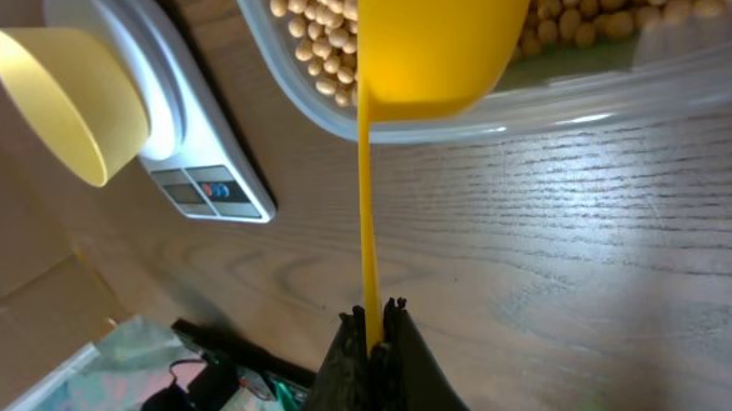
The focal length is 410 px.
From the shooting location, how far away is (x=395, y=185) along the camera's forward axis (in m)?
0.25

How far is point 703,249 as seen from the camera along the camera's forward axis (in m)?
0.17

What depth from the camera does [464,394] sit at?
0.34 metres

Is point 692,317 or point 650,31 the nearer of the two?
point 650,31

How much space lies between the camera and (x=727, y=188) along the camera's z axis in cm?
15.4

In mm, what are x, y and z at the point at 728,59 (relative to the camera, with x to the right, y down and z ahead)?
(73, -29, 81)

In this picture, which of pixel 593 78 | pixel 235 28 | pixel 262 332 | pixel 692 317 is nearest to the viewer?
pixel 593 78

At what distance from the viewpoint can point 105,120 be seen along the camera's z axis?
265 mm

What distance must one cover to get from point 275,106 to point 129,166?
31.0 centimetres

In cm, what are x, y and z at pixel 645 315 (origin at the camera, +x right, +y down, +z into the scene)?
(14.1, 5.5, 20.4)

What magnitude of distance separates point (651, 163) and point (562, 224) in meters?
0.05

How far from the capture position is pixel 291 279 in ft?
1.33

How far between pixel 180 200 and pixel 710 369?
420 mm

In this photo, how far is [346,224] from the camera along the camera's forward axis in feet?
0.99

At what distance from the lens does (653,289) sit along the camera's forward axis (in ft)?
0.64

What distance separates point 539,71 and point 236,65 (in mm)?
217

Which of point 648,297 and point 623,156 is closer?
point 623,156

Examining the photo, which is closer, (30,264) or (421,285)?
(421,285)

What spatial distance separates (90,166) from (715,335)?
1.384 ft

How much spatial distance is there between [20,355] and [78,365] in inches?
4.74

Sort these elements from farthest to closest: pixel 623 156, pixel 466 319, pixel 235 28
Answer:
pixel 466 319 → pixel 235 28 → pixel 623 156

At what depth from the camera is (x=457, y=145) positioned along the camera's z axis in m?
0.21

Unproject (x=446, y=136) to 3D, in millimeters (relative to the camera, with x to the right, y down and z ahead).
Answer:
(25, -21, 125)
